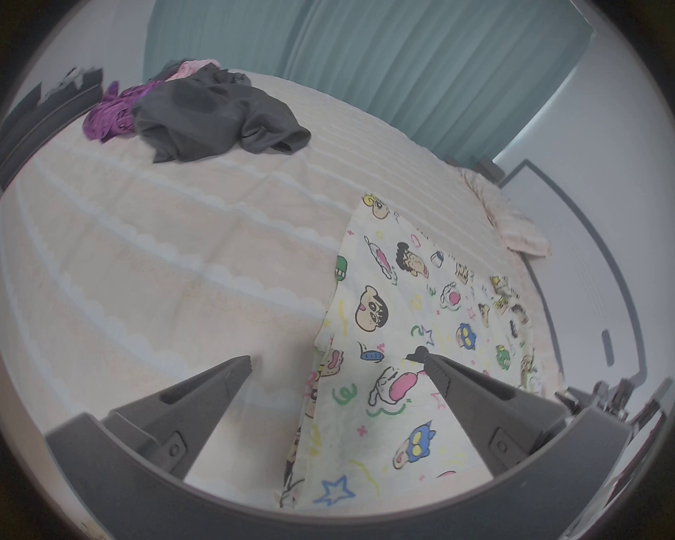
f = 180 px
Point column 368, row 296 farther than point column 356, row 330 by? 2.3 cm
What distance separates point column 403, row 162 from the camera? 51.4 cm
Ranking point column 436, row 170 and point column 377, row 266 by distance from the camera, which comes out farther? point column 436, row 170
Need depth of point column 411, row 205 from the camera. 34.7 cm
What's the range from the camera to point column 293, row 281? 16.1 cm
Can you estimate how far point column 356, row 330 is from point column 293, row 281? 7.1 cm
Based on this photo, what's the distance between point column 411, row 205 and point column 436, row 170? 54.9 cm
